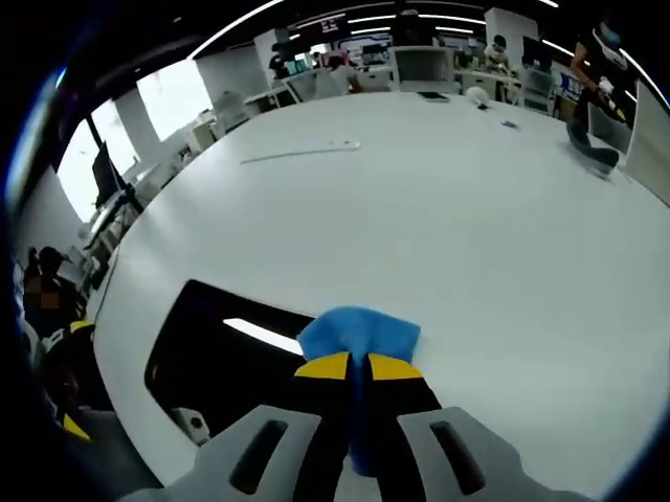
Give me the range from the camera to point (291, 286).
Looks like 8.0 inches.
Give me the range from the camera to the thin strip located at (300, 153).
Looks like 16.1 inches.
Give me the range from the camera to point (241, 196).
Looks like 13.6 inches.
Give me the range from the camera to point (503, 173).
Looks like 10.3 inches.
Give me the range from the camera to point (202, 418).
Looks like 4.8 inches.
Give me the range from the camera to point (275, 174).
Looks like 14.5 inches.
